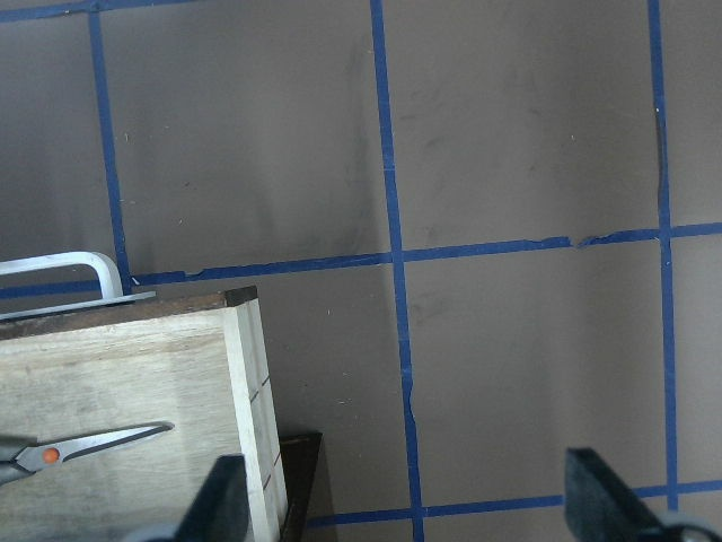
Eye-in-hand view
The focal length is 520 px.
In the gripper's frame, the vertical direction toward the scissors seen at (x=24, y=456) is down.
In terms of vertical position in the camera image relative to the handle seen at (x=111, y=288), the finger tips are further down.
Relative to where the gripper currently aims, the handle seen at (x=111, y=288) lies 7 inches to the left and 1 inch up.
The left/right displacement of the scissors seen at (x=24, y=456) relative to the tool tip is 9 inches to the left.
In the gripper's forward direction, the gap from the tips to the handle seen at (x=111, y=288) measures 6 inches.
